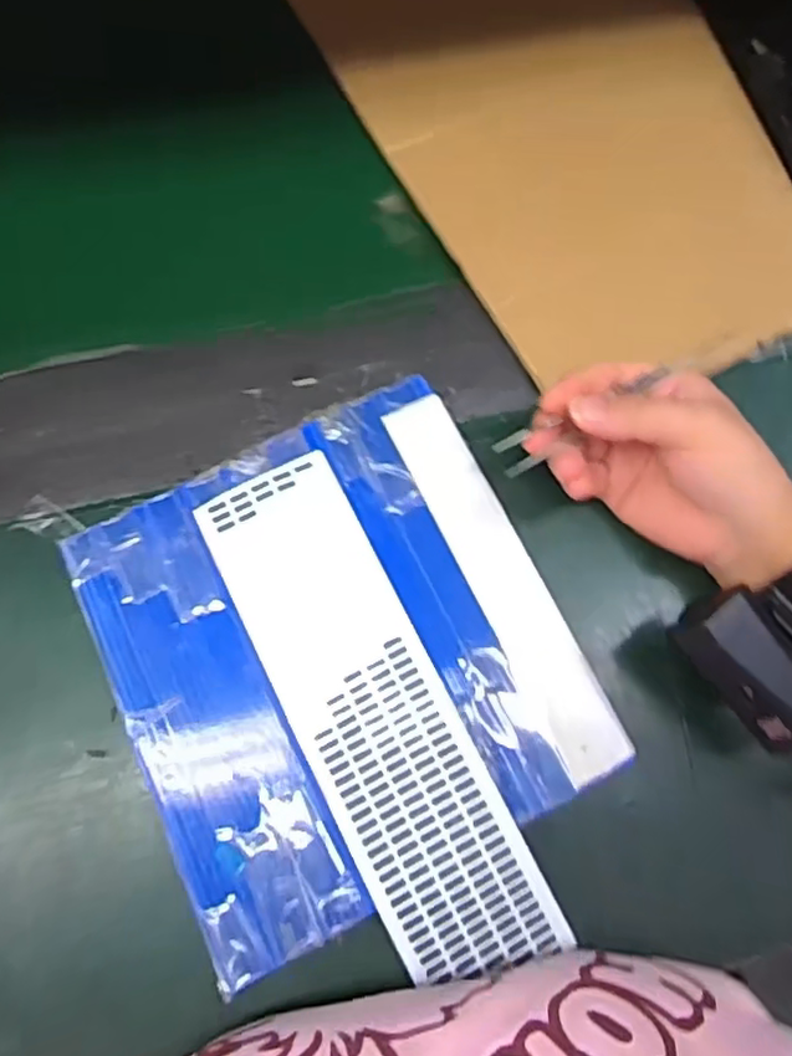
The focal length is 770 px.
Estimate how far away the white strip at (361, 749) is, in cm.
33.7
